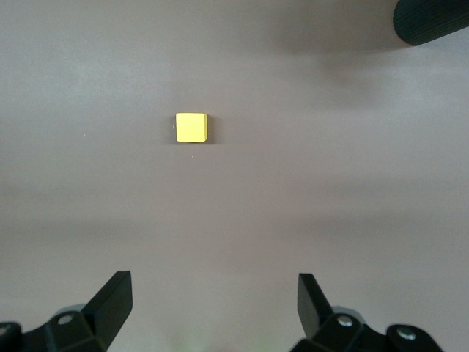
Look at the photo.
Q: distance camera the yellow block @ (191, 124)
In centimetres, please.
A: 49.7 centimetres
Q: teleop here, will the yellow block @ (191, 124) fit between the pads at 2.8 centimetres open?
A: no
